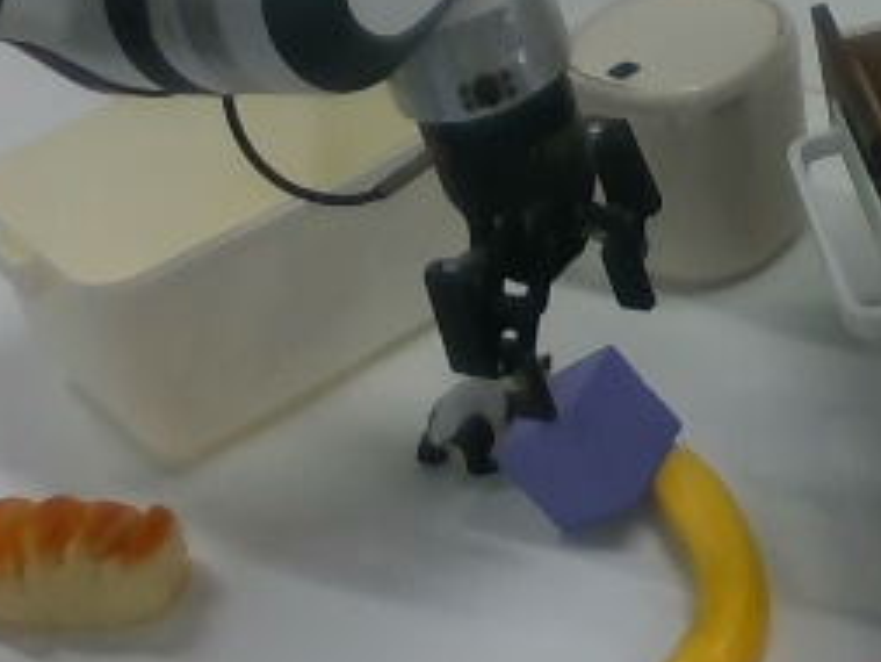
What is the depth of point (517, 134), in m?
0.959
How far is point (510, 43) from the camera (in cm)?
93.4
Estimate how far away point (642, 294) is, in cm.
108.8
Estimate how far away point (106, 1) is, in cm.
85.9
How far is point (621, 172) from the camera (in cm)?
106.5
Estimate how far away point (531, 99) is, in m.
0.970
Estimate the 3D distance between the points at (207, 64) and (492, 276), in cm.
21.1
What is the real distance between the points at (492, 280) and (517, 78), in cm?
12.1
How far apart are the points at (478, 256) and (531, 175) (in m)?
0.047
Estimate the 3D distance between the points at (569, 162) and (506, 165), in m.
0.032
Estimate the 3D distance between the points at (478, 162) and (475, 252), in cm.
4.7
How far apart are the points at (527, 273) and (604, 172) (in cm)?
8.9
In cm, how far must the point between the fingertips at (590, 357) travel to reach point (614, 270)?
4.9
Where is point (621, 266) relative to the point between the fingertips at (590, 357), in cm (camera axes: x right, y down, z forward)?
1.5, -4.5, 1.6
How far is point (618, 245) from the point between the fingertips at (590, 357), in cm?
5.8
